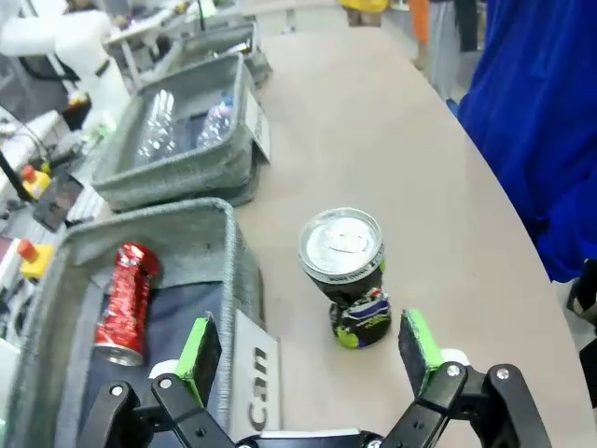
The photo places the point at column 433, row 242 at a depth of 36.0 centimetres.
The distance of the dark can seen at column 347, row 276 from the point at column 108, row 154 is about 42.2 centimetres.
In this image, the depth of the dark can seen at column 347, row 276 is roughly 20.2 centimetres.
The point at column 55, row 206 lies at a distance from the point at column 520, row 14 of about 91.4 centimetres.
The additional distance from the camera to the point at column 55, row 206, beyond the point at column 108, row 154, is 14.8 centimetres.
